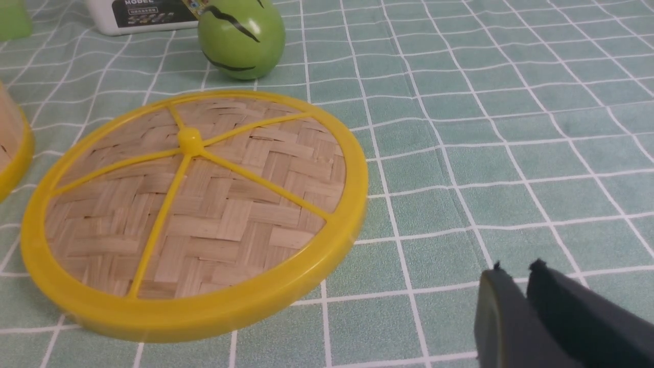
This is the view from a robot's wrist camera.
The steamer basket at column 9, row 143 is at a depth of 33.9 centimetres.
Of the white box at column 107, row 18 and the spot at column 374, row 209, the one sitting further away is the white box at column 107, row 18.
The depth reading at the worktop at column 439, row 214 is 29.9 centimetres.
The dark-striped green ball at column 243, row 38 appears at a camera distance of 38.8 centimetres.
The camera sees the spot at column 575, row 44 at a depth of 44.5 centimetres.
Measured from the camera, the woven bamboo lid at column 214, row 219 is 26.4 centimetres away.
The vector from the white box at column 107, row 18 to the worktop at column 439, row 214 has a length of 42.9 centimetres.
